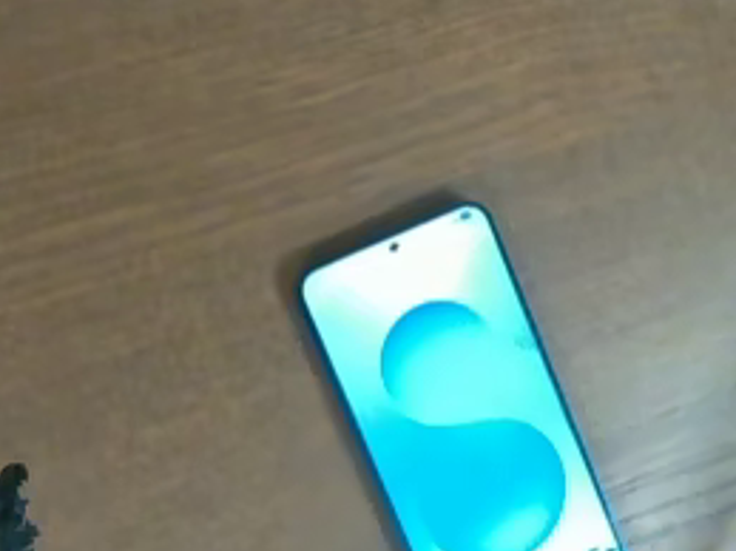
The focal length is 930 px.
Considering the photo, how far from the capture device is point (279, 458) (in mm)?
335

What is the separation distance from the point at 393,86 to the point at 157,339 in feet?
0.398

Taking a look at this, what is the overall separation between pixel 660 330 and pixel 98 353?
0.685ft

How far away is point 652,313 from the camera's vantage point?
357mm

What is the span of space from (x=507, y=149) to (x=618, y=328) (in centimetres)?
8.3

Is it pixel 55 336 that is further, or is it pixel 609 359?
pixel 609 359

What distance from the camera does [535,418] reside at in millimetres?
342

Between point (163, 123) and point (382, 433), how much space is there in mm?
132

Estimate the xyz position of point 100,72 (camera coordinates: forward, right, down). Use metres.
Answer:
(0.319, -0.089, -0.069)

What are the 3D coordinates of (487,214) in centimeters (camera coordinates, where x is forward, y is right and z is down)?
(33.5, 4.4, -2.2)

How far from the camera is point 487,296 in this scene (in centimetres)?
33.6

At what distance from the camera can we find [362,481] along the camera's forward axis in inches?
13.42

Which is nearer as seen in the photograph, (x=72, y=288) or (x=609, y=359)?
(x=72, y=288)

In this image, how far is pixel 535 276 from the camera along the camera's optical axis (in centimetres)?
34.9

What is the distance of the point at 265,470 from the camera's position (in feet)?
1.099

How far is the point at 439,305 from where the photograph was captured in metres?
0.333

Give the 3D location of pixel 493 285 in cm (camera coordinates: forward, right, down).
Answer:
(33.6, 4.6, 0.3)

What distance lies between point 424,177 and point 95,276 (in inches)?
4.67

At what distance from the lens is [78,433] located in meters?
0.324

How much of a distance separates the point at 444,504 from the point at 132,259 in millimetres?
140
